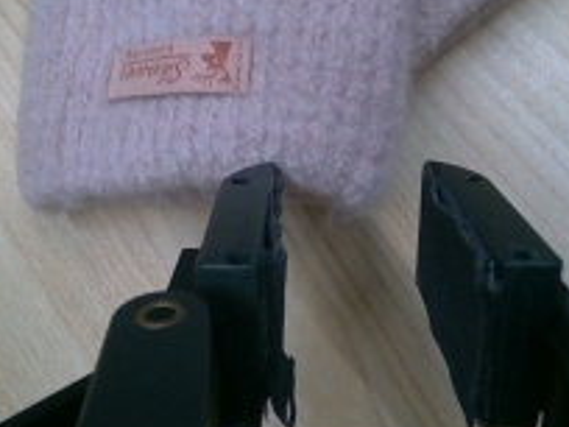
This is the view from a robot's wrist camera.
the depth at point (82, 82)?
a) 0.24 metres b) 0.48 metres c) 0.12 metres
c) 0.12 metres
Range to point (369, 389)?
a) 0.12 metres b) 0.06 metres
a) 0.12 metres
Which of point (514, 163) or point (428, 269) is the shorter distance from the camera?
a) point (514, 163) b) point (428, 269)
b) point (428, 269)
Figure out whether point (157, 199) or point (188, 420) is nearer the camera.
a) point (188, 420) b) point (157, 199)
a) point (188, 420)
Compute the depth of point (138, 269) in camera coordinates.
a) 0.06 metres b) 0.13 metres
b) 0.13 metres
